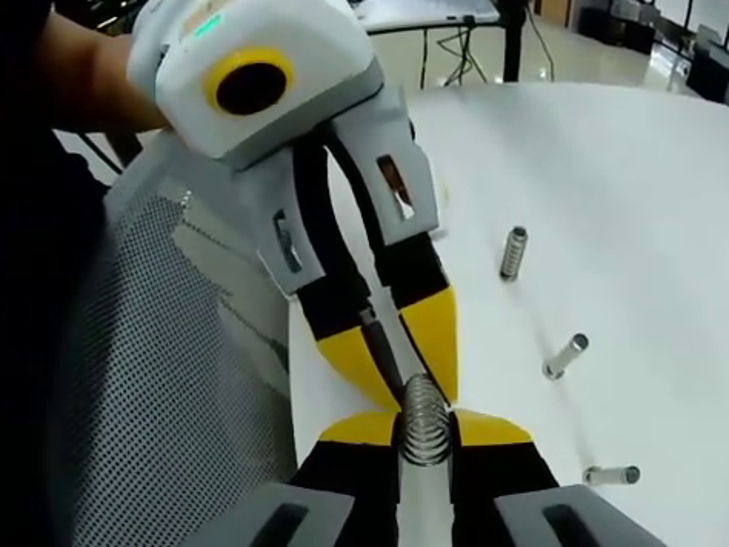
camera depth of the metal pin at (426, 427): 10.3cm
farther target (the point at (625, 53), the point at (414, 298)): The point at (625, 53)
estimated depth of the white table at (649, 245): 24.2cm
